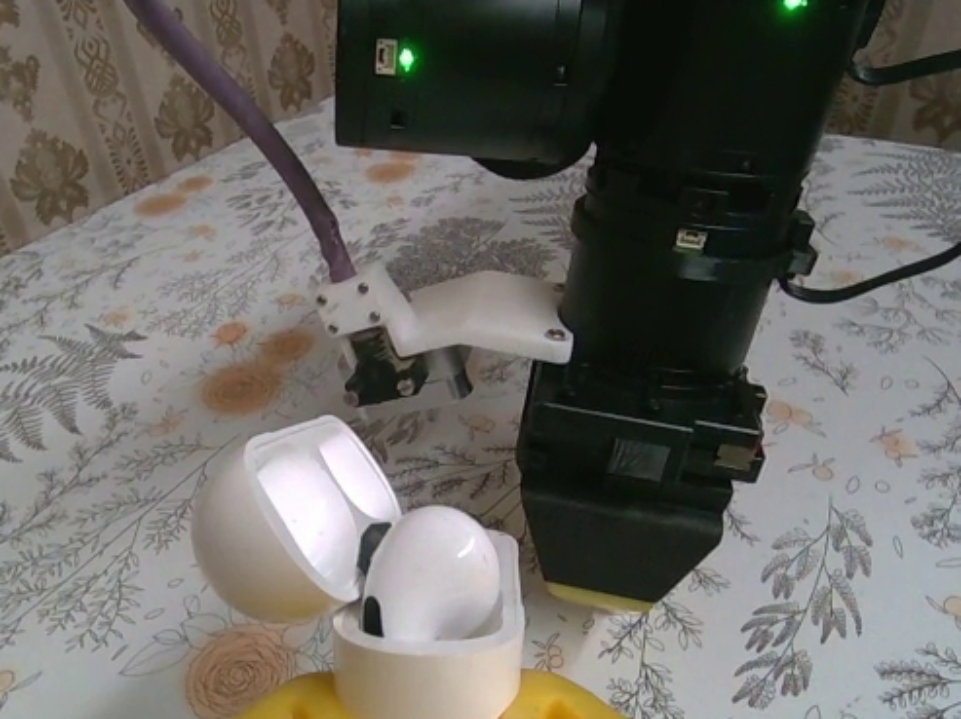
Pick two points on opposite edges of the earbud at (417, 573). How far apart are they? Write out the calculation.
Actual span ≈ 1.5 cm
Edges: (367, 573), (499, 573)
Apparent span = 499 - 367 = 132 px
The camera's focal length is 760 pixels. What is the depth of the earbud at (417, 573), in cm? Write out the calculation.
Depth = focal length × actual span / apparent span = 760 × 1.5 / 132 = 8.6 cm
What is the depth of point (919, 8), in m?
0.567
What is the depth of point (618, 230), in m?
0.199
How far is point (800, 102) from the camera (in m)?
0.172
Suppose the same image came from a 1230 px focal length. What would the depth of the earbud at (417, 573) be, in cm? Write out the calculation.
Depth = focal length × actual span / apparent span = 1230 × 1.5 / 132 = 14.0 cm
